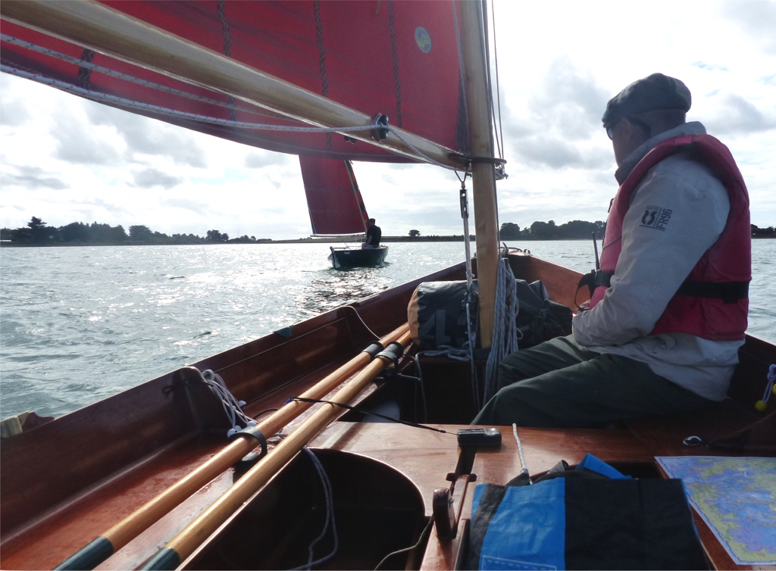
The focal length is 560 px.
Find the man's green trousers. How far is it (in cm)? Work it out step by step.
Pixel: (579, 388)
Edge pixels: (499, 388), (711, 403)
Size in pixels = √((711 − 499)² + (403 − 388)²) = 213 px
Actual size ≈ 56.9 cm
Depth = focal length × actual size / size in pixels = 560 × 56.9 / 213 = 149.6 cm
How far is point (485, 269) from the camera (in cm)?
210.1
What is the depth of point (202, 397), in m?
1.608
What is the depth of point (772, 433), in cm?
128.9
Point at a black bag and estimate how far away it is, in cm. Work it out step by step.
Pixel: (450, 315)
Edge pixels: (407, 312), (573, 315)
Size in pixels = √((573 − 407)² + (315 − 312)²) = 166 px
Actual size ≈ 65.5 cm
Depth = focal length × actual size / size in pixels = 560 × 65.5 / 166 = 221.0 cm
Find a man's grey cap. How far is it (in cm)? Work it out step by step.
Pixel: (648, 98)
Edge pixels: (606, 107), (688, 89)
Size in pixels = √((688 − 606)² + (107 − 89)²) = 84 px
Actual size ≈ 22.8 cm
Depth = focal length × actual size / size in pixels = 560 × 22.8 / 84 = 152.0 cm
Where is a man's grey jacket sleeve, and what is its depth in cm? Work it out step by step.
Pixel: (656, 250)
Edge pixels: (602, 344), (705, 167)
Size in pixels = √((705 − 602)² + (344 − 167)²) = 205 px
Actual size ≈ 48.7 cm
Depth = focal length × actual size / size in pixels = 560 × 48.7 / 205 = 133.0 cm
